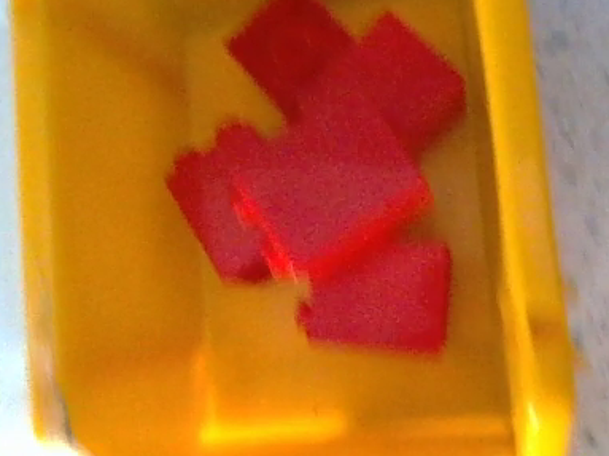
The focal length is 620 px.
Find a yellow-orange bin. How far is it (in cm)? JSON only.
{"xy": [186, 375], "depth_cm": 19.6}
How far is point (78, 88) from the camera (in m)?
0.156
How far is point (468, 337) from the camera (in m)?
0.202
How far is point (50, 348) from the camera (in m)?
0.144
